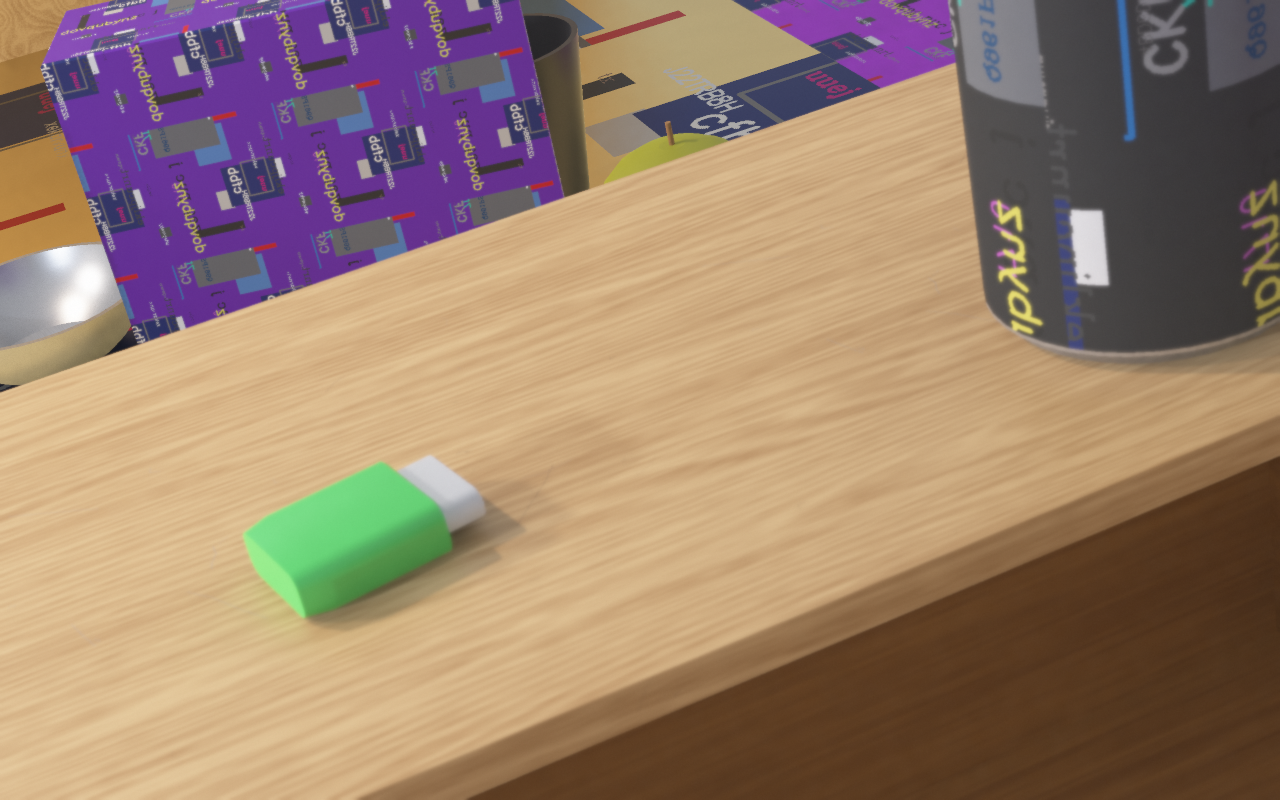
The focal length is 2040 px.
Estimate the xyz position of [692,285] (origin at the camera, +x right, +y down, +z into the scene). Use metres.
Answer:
(0.013, -0.029, 0.513)

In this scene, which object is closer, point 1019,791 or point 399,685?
point 399,685

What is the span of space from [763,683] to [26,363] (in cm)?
50.3

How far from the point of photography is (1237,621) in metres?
0.599

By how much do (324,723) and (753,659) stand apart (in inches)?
3.20

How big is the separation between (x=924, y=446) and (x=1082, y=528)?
0.131 ft

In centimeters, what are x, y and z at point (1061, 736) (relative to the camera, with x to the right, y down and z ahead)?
(12.1, 9.7, 58.5)

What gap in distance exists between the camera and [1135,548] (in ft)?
1.876

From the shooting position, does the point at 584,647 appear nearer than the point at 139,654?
Yes

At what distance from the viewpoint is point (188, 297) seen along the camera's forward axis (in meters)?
0.736

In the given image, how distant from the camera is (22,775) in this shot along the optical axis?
1.265ft

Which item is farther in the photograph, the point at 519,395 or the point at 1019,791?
the point at 1019,791

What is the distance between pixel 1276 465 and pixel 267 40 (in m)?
0.358

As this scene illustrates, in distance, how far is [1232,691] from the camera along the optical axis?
587 millimetres

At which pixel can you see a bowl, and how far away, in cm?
(54, 306), 100.7 cm

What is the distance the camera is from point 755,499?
1.380 feet

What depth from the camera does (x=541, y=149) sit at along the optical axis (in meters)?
0.724

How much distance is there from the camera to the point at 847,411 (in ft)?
1.458
